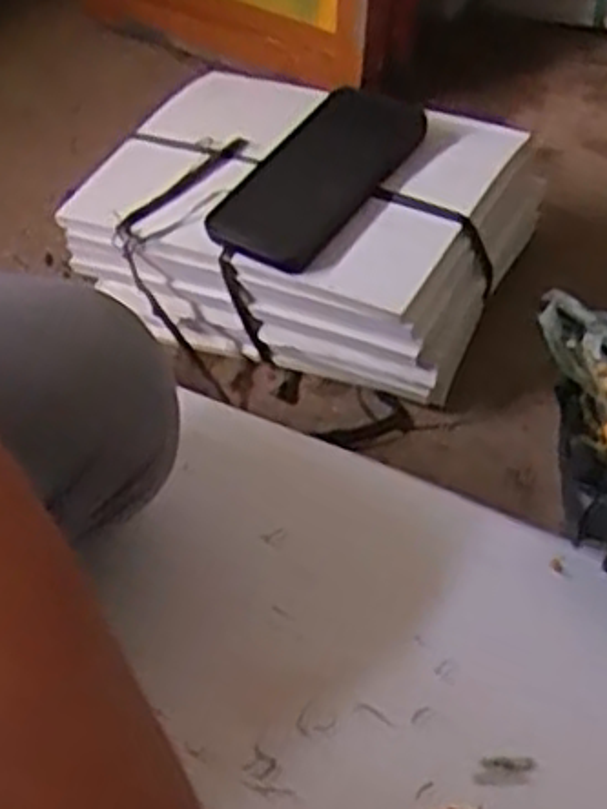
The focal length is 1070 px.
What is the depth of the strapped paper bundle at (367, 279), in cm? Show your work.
Opposite edges: (86, 177), (505, 276)
Physical size ≈ 30.9 cm
Size in pixels = √((505 − 86)² + (276 − 177)²) = 431 px
Depth = focal length × physical size ÷ size in pixels = 1070 × 30.9 ÷ 431 = 76.7 cm
